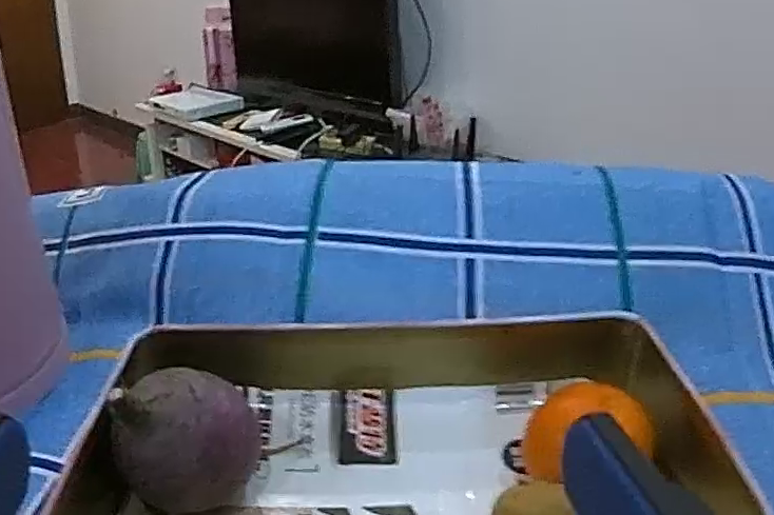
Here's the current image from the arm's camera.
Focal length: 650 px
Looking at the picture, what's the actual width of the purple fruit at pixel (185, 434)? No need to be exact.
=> 0.05 meters wide.
